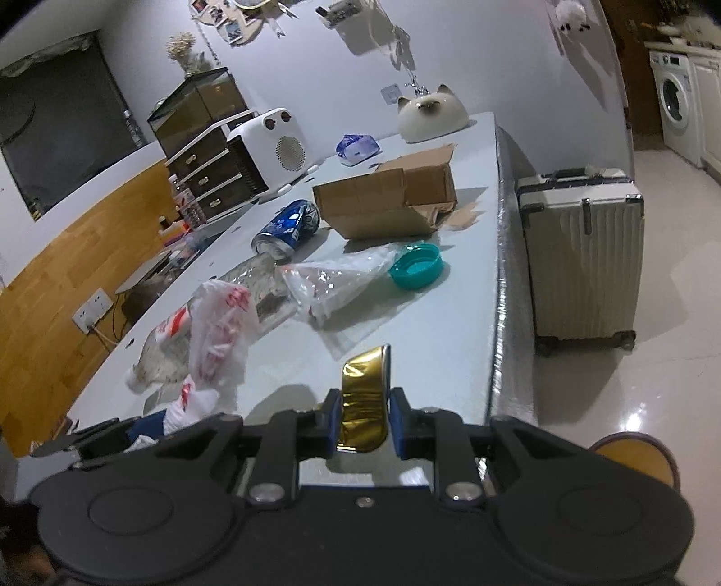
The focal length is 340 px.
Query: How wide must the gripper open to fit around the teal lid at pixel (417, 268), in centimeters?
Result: Best guess: 3.9 cm.
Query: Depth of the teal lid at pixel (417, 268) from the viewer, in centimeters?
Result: 29.0 cm or so.
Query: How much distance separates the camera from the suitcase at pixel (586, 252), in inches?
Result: Estimated at 28.6 in.
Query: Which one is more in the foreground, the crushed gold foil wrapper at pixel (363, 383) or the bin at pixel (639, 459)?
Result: The crushed gold foil wrapper sits closer.
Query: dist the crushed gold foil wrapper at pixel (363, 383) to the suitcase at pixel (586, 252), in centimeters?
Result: Around 83.6 cm.
